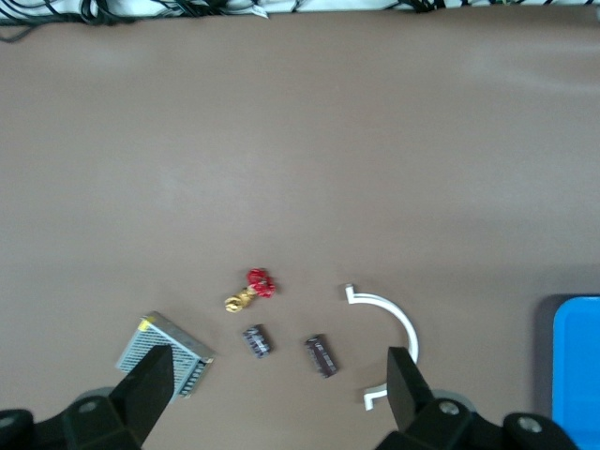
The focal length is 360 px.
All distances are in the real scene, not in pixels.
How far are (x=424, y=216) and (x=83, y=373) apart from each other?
64.7 centimetres

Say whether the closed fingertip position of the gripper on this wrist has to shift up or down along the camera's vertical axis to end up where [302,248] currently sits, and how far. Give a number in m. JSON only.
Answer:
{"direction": "up", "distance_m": 0.030}

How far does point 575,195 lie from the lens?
53.0 cm

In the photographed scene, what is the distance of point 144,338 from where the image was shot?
585mm

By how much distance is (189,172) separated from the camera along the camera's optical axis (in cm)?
59.2

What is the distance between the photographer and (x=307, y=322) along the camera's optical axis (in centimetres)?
59.1

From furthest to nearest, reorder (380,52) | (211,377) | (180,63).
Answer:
(211,377) → (180,63) → (380,52)

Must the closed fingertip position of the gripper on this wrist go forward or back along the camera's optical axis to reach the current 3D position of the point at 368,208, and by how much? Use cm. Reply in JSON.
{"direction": "forward", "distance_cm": 40.1}

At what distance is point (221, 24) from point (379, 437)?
2.332 feet

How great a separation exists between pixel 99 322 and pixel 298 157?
0.450 metres

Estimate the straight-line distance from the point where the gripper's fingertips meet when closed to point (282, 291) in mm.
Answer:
429

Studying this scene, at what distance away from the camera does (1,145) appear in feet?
2.055

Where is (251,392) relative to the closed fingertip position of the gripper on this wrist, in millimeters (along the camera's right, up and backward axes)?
(-76, -214, -447)

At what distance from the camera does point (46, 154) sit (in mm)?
618

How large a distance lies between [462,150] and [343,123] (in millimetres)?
183

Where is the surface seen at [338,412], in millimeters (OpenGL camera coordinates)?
(59, -304, -597)

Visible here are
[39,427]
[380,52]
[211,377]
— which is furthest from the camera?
[211,377]

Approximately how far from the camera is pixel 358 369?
0.587 m

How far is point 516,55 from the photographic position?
52.4cm

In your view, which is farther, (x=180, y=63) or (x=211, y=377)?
(x=211, y=377)

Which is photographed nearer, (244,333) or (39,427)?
(39,427)

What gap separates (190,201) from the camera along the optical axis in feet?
1.956

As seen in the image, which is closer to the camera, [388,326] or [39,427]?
[39,427]

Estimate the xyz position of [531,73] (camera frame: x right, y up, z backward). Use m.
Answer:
(0.332, 0.226, -0.523)

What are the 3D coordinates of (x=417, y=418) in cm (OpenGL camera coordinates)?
(3.3, -5.4, -10.2)

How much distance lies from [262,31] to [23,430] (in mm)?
589

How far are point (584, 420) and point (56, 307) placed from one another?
88.5 cm
